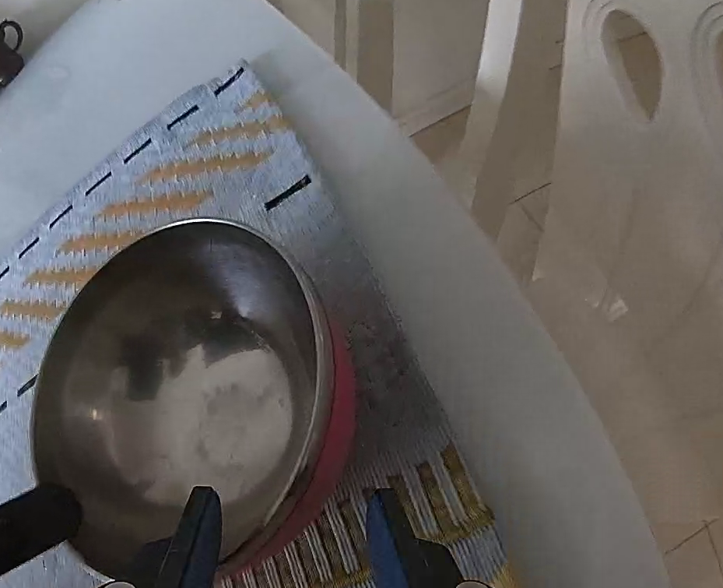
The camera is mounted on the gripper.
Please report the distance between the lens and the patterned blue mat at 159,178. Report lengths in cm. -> Approximately 28.0 cm.
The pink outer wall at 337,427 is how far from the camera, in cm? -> Approximately 12.1 cm.
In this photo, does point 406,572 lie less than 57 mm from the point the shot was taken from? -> No.
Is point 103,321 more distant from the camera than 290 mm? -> No.
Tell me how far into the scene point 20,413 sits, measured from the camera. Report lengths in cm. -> Point 20,413 sits about 23.9 cm away.
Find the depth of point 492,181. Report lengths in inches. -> I'd estimate 12.3 in.
